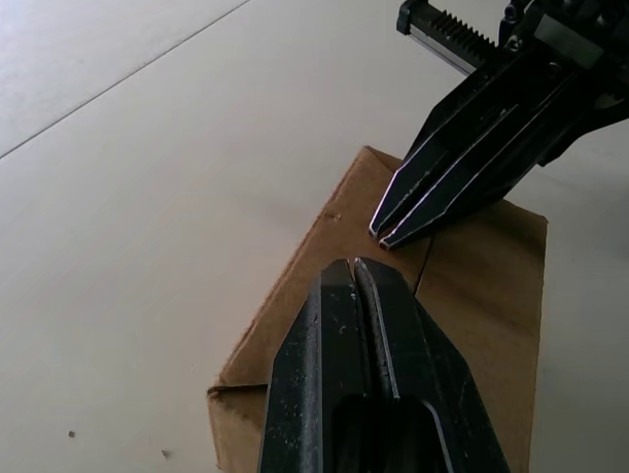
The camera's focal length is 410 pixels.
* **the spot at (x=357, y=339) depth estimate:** 6.5 centimeters
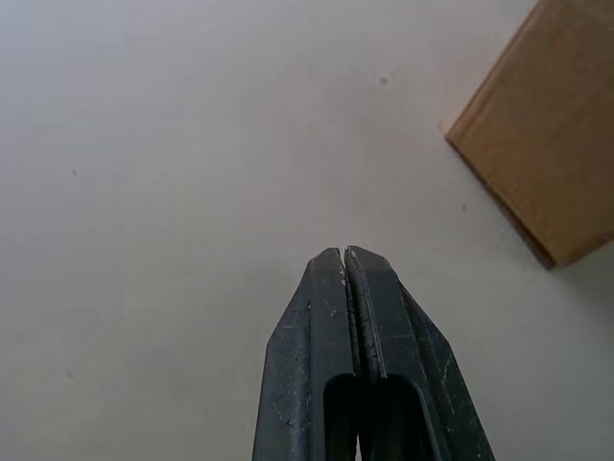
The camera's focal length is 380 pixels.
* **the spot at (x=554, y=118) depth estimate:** 12.0 centimeters
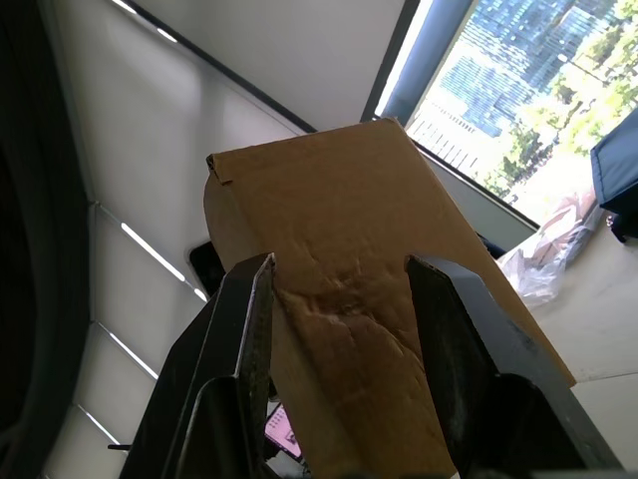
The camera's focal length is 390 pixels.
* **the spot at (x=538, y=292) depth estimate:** 51.2 centimeters
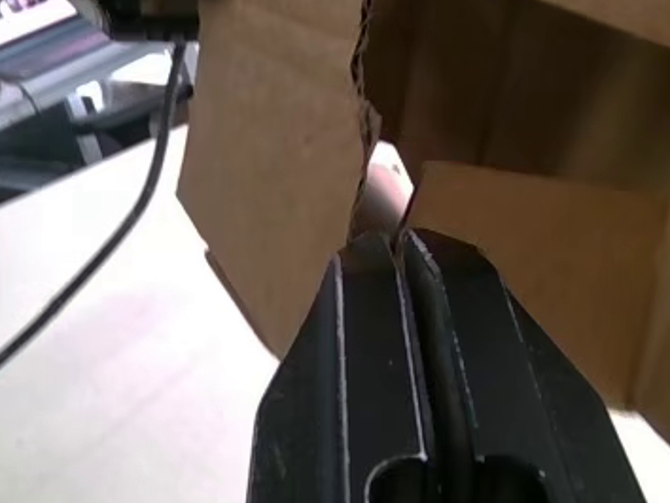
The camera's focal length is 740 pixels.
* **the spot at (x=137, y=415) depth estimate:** 38.2 centimeters
